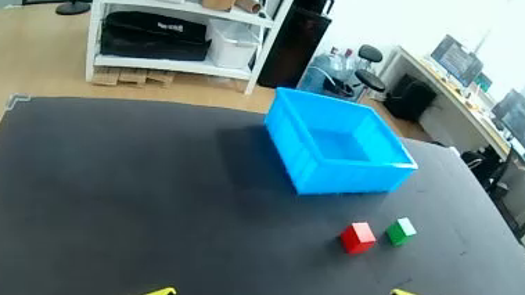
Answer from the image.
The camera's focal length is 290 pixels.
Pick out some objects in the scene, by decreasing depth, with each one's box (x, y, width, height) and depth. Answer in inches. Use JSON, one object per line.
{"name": "computer monitor", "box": [431, 35, 51, 52], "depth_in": 94.6}
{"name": "black stool", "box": [353, 44, 33, 58], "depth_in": 90.6}
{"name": "white plastic box", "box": [208, 19, 51, 50], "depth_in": 66.3}
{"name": "black case", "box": [101, 11, 110, 50], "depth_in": 55.1}
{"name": "white metal shelf", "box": [94, 54, 157, 26], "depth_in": 53.7}
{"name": "blue plastic bin", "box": [265, 89, 152, 105], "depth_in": 20.4}
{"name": "green cube", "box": [386, 217, 31, 30], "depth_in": 16.1}
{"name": "red cube", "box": [341, 222, 34, 33], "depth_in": 14.1}

